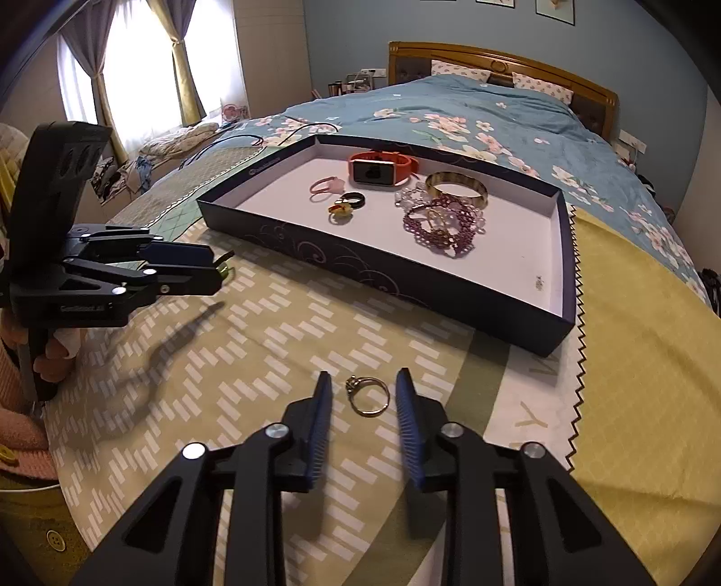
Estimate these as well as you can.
1. Find the depth of pixel (x=277, y=84). Answer in centimeters. No need to be exact. Digits only.
183
2. is pixel (x=352, y=278) behind pixel (x=361, y=82) depth-wise
nope
3. What is the distance between the camera and pixel (x=157, y=410)? Answer in centimeters. No need to be exact. Digits only.
12
4. I want to know how far pixel (x=590, y=405) is from pixel (x=392, y=401). Answer in centimeters. No need to be exact. Digits only.
11
